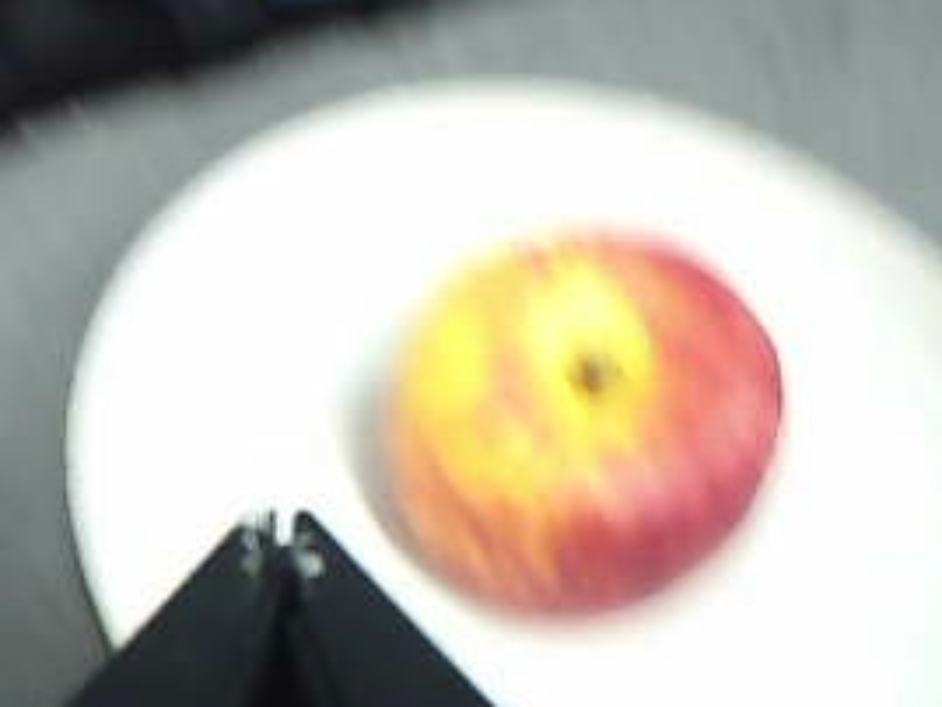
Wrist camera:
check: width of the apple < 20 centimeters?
yes

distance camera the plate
31.2 centimeters

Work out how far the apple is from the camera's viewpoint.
27.6 centimeters

